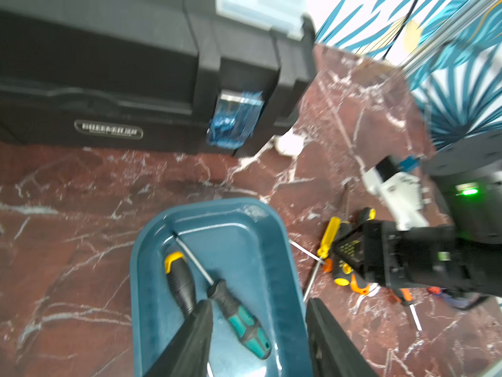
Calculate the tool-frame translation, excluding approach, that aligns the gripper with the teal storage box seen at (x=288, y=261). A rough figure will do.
0.03 metres right; 0.10 metres down.
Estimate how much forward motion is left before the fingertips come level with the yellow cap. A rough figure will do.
0.11 metres.
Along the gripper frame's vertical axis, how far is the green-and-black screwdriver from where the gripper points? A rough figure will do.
0.14 metres down.
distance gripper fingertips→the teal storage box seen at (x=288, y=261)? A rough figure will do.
0.16 metres.
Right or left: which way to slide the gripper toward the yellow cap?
Left.
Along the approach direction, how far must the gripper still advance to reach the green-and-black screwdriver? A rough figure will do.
0.08 metres.
